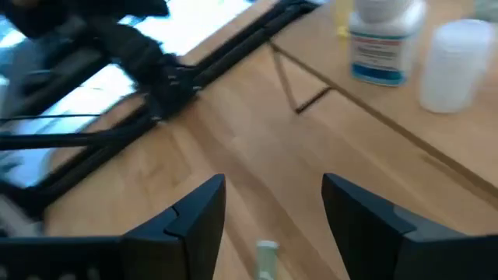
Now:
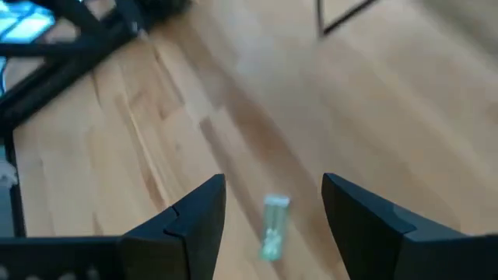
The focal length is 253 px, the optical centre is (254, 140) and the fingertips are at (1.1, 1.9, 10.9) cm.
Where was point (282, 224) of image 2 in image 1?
[273, 265]
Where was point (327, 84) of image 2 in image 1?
[303, 150]
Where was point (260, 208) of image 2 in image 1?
[253, 253]
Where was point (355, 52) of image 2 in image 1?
[322, 125]
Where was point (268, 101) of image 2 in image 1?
[259, 166]
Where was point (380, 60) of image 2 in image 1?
[341, 130]
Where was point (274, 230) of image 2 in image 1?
[265, 270]
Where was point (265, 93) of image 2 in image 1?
[258, 161]
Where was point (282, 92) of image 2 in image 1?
[270, 159]
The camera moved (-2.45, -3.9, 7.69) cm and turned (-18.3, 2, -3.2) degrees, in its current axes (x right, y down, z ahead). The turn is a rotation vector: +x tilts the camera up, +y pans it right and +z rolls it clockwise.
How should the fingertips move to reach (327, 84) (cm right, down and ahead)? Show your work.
Same point in image 1: (303, 150)
Lens distortion: small
With the camera's turn undone = (303, 150) rotated by (18.3, -2, 3.2) degrees = (297, 70)
Disparity in x = 297 − 327 = -30 px
Pixels from centre = 297 − 254 = 43 px
Depth = (focal length × move right − pixels from centre × move ahead) / disparity = (253 × (-2.45) − 43 × 7.69) / (-30) = (-619.85 − 330.67) / (-30) = -950.52 / (-30) = 31.7 cm
Right of the camera = (x − centre x) × depth / focal length = (327 − 254) × 31.7 / 253 = 9.1 cm
Down from the camera = (y − centre y) × depth / focal length = (84 − 140) × 31.7 / 253 = -7.0 cm
From the fingertips = (right, down, depth) − fingertips = (9.1, -7.0, 31.7) − (1.1, 1.9, 10.9) = (8.0, -8.9, 20.8) cm
Between the fingers? no
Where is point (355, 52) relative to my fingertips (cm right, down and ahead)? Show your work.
Same point in image 1: (322, 125)
Lens distortion: small
With the camera's turn undone = (322, 125) rotated by (18.3, -2, 3.2) degrees = (320, 44)
Disparity in x = 320 − 355 = -35 px
Pixels from centre = 320 − 254 = 66 px
Depth = (focal length × move right − pixels from centre × move ahead) / disparity = (253 × (-2.45) − 66 × 7.69) / (-35) = (-619.85 − 507.54) / (-35) = -1127.39 / (-35) = 32.2 cm
Right of the camera = (x − centre x) × depth / focal length = (355 − 254) × 32.2 / 253 = 12.9 cm
Down from the camera = (y − centre y) × depth / focal length = (52 − 140) × 32.2 / 253 = -11.2 cm
From the fingertips = (right, down, depth) − fingertips = (12.9, -11.2, 32.2) − (1.1, 1.9, 10.9) = (11.8, -13.1, 21.3) cm
Between the fingers? no
